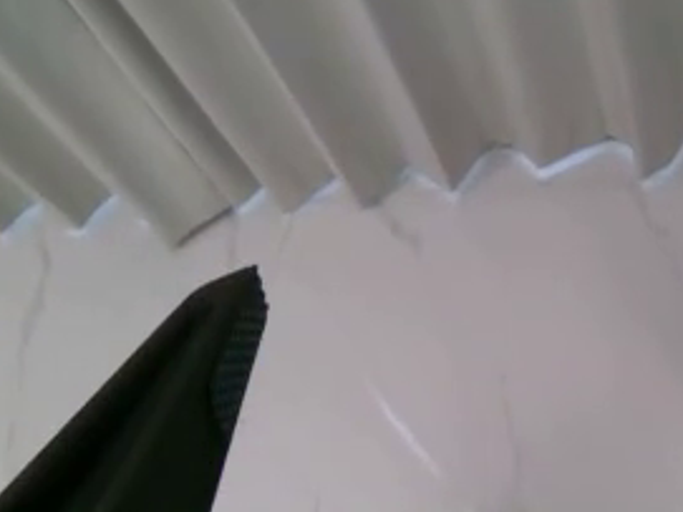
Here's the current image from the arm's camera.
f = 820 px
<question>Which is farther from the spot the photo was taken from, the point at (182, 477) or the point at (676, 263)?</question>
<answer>The point at (676, 263)</answer>
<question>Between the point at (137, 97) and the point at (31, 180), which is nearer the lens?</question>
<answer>The point at (137, 97)</answer>
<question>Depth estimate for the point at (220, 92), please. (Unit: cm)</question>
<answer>146cm</answer>
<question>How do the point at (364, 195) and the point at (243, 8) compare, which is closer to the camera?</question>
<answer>The point at (243, 8)</answer>
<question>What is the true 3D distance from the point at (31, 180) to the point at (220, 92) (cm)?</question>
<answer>54cm</answer>
